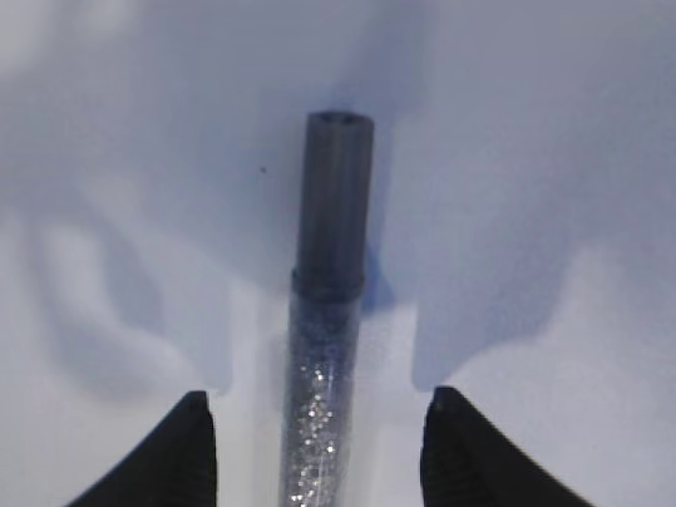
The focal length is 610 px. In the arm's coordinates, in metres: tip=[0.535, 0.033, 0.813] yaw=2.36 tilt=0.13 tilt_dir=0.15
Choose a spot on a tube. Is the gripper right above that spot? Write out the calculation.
Tube: pixel (321, 477)
Spot straight below the gripper: (317, 387)
Gap right in the image ≈ 0.001 m
Gap up in the image ≈ -0.024 m
Image right, in the arm's axes = (cos(yaw), sin(yaw)) = (cos(2.36), sin(2.36)) = (-0.710, 0.704)
Image up, in the arm's axes = (-sin(yaw), cos(yaw)) = (-0.704, -0.710)
Move = gap right × image right + gap up × image up = 0.001 × (-0.710, 0.704) + (-0.024) × (-0.704, -0.710) = (0.016, 0.018) m
Goal = tip + move = (0.535, 0.033) + (0.016, 0.018) = (0.551, 0.051) m
Distance to move = √(0.016² + 0.018²) = 0.024 m
Lined up (within 0.02 m)? 0.024 ≥ 0.02, so no
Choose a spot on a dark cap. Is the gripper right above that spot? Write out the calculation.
Dark cap: pixel (331, 202)
Spot straight below the gripper: (317, 387)
Gap right in the image ≈ 0.003 m
Gap up in the image ≈ 0.040 m
Image right, in the arm's axes = (cos(yaw), sin(yaw)) = (cos(2.36), sin(2.36)) = (-0.710, 0.704)
Image up, in the arm's axes = (-sin(yaw), cos(yaw)) = (-0.704, -0.710)
Move = gap right × image right + gap up × image up = 0.003 × (-0.710, 0.704) + 0.040 × (-0.704, -0.710) = (-0.030, -0.026) m
Goal = tip + move = (0.535, 0.033) + (-0.030, -0.026) = (0.505, 0.007) m
Distance to move = √((-0.030)² + (-0.026)²) = 0.040 m
Lined up (within 0.02 m)? 0.040 ≥ 0.02, so no
